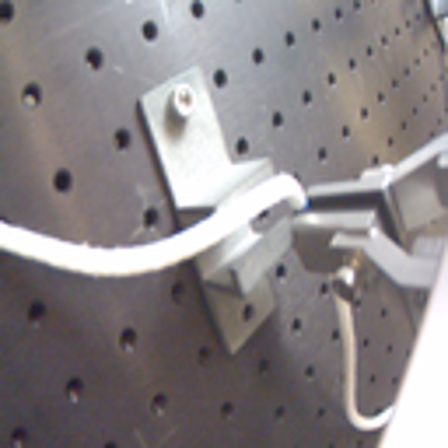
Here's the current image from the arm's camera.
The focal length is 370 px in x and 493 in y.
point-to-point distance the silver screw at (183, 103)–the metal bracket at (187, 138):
1 centimetre
